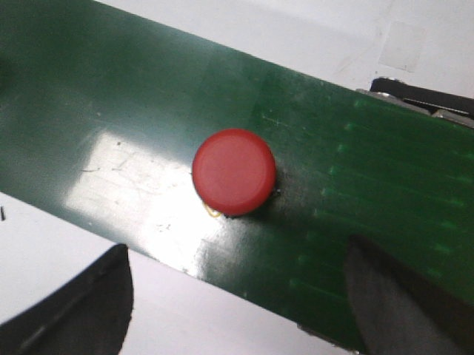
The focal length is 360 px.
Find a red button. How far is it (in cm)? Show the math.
Location: (234, 170)
Edge pixels: (215, 133), (253, 209)
Span in the image = √((253 - 215)² + (209 - 133)²) = 85 px
Actual span ≈ 3.9 cm
Depth = focal length × actual span / span in the image = 360 × 3.9 / 85 = 16.5 cm
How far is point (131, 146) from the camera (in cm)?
24.3
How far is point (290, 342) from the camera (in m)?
0.285
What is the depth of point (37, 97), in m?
0.254
